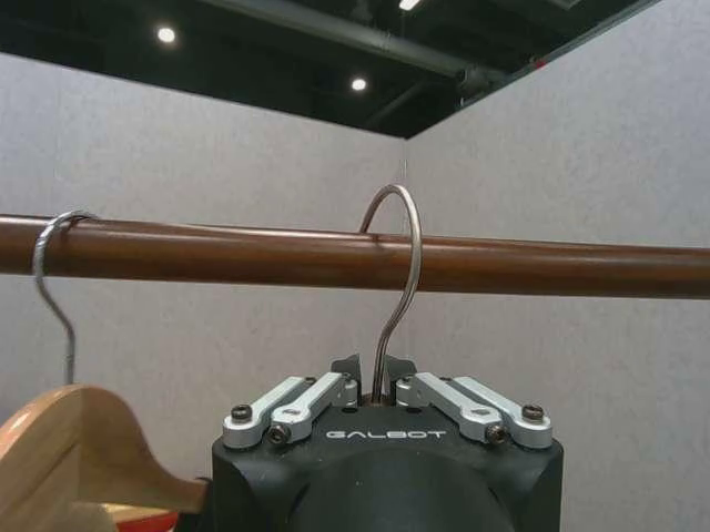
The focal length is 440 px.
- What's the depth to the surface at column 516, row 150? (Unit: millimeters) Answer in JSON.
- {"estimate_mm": 812}
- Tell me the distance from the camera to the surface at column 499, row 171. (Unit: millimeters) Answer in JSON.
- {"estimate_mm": 842}
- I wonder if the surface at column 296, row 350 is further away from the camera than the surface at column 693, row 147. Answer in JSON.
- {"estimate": true}
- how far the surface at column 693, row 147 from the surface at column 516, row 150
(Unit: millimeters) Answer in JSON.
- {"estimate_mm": 290}
